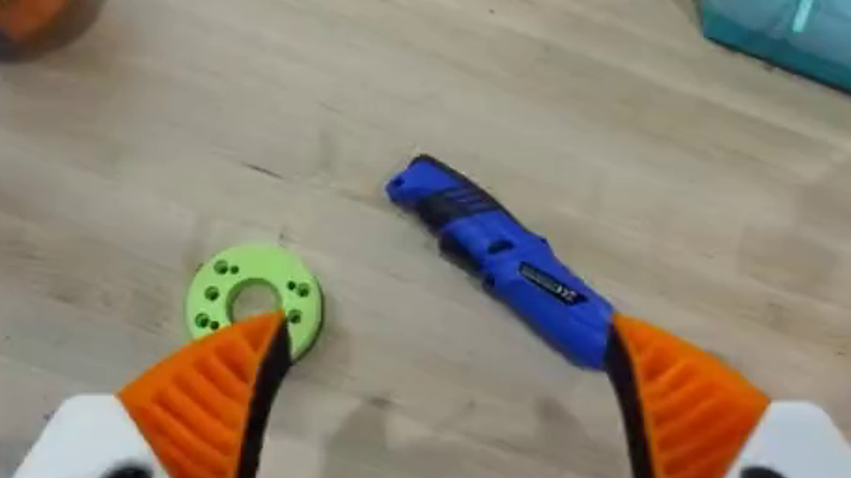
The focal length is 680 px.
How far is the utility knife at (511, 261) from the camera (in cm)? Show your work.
Physical span ≈ 4.9 cm
Opposite edges: (486, 288), (536, 235)
Apparent span = √((536 - 486)² + (288 - 235)²) = 73 px
Distance = focal length × physical span / apparent span = 680 × 4.9 / 73 = 45.6 cm
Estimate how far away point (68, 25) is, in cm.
50.9
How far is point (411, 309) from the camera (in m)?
0.489
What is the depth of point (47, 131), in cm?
48.9
